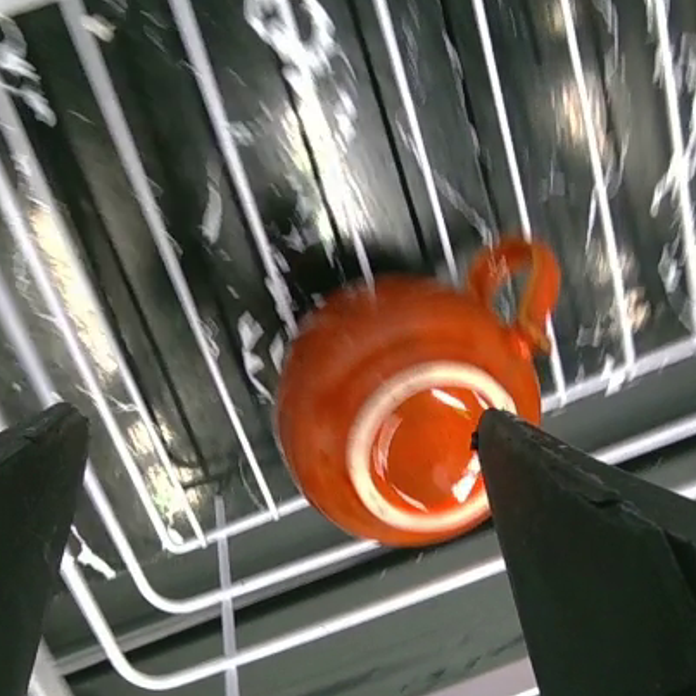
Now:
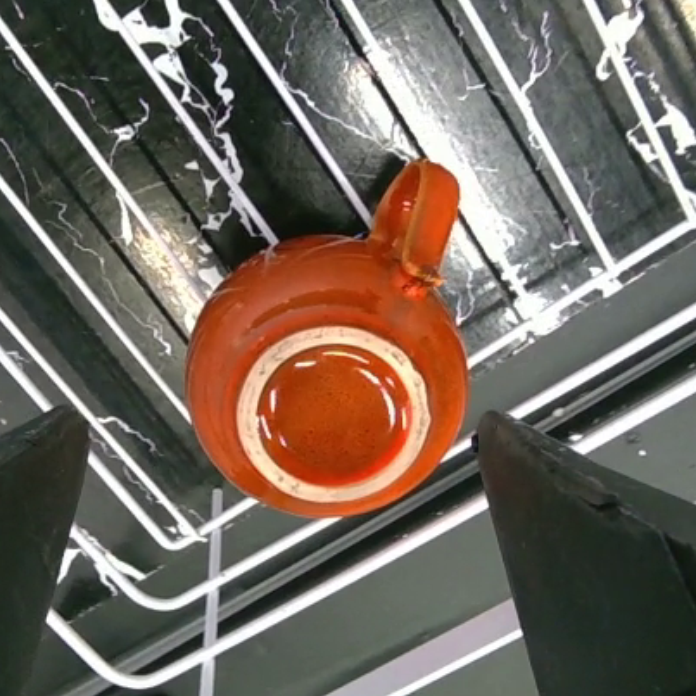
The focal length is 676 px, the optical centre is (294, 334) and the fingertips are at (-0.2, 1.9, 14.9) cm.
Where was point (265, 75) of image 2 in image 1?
[388, 122]
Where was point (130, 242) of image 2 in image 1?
[214, 241]
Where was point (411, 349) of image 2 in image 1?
[516, 398]
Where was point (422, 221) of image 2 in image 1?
[537, 291]
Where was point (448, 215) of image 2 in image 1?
[550, 288]
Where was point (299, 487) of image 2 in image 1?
[386, 510]
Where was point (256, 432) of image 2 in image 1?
[364, 455]
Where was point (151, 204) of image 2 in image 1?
[246, 210]
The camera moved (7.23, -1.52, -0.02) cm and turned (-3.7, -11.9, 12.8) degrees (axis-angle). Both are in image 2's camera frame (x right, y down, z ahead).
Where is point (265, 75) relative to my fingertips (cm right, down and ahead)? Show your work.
Same point in image 1: (388, 122)
Lens distortion: small
Without the rotation = (388, 122) rotated by (3.7, 11.9, -12.8) degrees = (481, 29)
Shift in x = 481 - 265 = 216 px
Pixels from centre = 481 - 294 = 187 px
Depth = (focal length × move right - pixels from centre × move ahead) / shift = (676 × 7.23 - 187 × (-0.02)) / 216 = (4887.48 - (-3.74)) / 216 = 4891.22 / 216 = 22.6 cm
Right of the camera = (x - centre x) × depth / focal length = (265 - 294) × 22.6 / 676 = -1.0 cm
Down from the camera = (y - centre y) × depth / focal length = (75 - 334) × 22.6 / 676 = -8.7 cm
Offset = (right, down, depth) - fingertips = (-1.0, -8.7, 22.6) - (-0.2, 1.9, 14.9) = (-0.8, -10.6, 7.7) cm
If I closed now, would that point be between the fingertips? no
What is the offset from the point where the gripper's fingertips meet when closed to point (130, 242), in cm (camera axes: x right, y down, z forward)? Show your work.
Same point in image 1: (214, 241)
Lens distortion: small
Without the rotation = (214, 241) rotated by (3.7, 11.9, -12.8) degrees = (330, 202)
Shift in x = 330 - 130 = 200 px
Pixels from centre = 330 - 294 = 36 px
Depth = (focal length × move right - pixels from centre × move ahead) / shift = (676 × 7.23 - 36 × (-0.02)) / 200 = (4887.48 - (-0.72)) / 200 = 4888.2 / 200 = 24.4 cm
Right of the camera = (x - centre x) × depth / focal length = (130 - 294) × 24.4 / 676 = -5.9 cm
Down from the camera = (y - centre y) × depth / focal length = (242 - 334) × 24.4 / 676 = -3.3 cm
Offset = (right, down, depth) - fingertips = (-5.9, -3.3, 24.4) - (-0.2, 1.9, 14.9) = (-5.7, -5.2, 9.5) cm
If I closed now, would that point be between the fingertips? no
